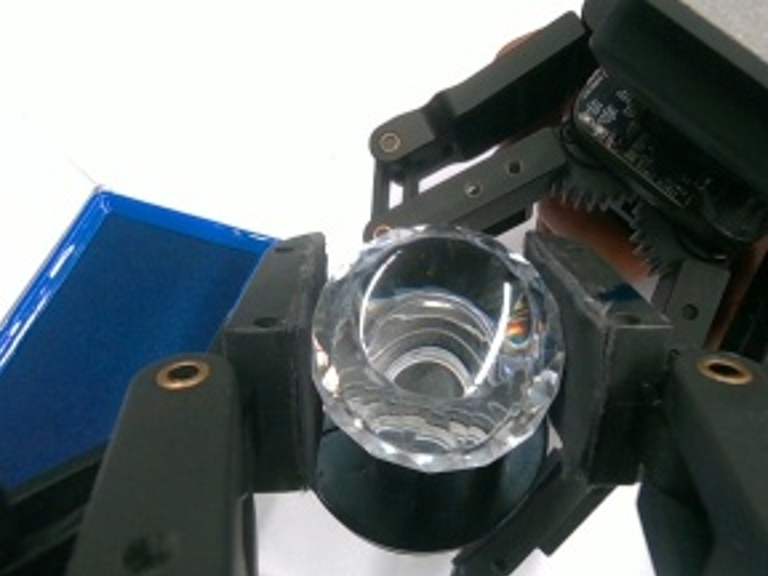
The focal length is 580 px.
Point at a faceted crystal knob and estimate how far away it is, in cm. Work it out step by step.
Position in the image: (436, 321)
Endpoints: (437, 230), (437, 470)
Span in the image = 470 - 230 = 240 px
Physical span ~ 4.0 cm
Depth = focal length * physical span / span in the image = 580 * 4.0 / 240 = 9.7 cm
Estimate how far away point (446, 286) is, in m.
0.10
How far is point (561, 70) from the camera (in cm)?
13.1
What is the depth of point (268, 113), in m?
0.28
